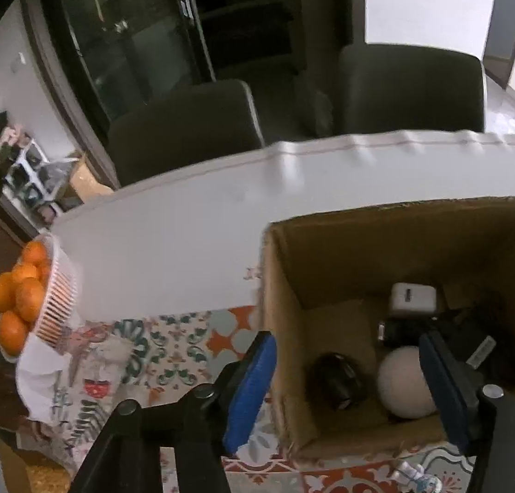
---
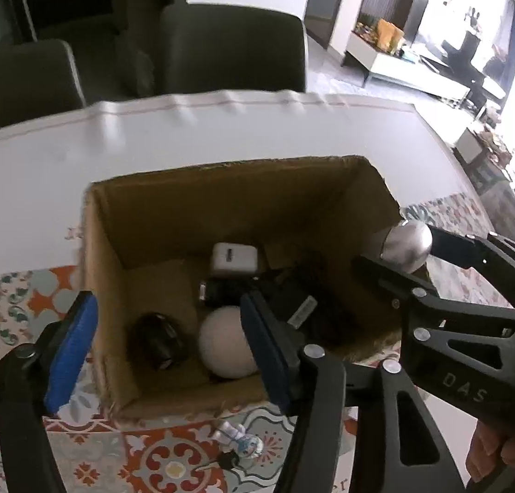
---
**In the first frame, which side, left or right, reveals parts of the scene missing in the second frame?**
left

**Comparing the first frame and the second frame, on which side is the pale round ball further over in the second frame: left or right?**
left

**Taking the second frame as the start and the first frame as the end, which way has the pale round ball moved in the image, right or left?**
right

